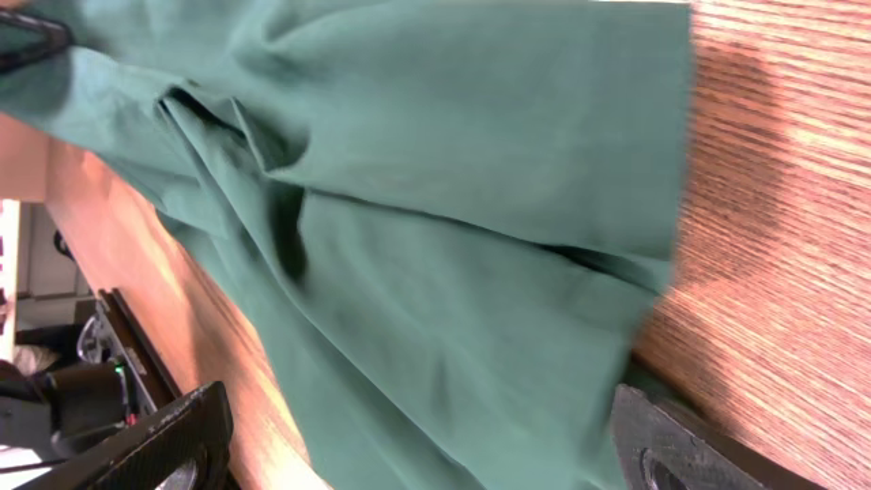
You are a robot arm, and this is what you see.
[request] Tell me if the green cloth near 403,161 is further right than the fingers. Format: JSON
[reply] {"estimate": false}
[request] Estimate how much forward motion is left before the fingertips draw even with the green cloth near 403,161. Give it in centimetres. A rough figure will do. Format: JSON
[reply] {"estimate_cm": 13}
